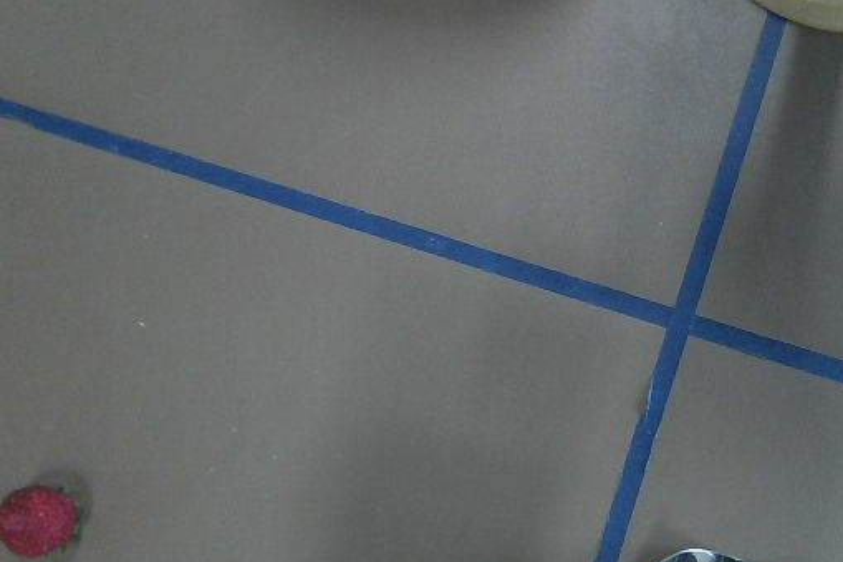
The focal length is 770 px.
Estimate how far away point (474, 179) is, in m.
0.37
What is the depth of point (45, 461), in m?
0.35
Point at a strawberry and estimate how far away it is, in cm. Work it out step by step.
Pixel: (38, 514)
Edges: (38, 486), (38, 556)
Apparent size = 556 - 486 = 70 px
Real size ~ 3.0 cm
Distance from the camera = focal length * real size / apparent size = 770 * 3.0 / 70 = 33.0 cm
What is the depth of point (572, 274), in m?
0.36
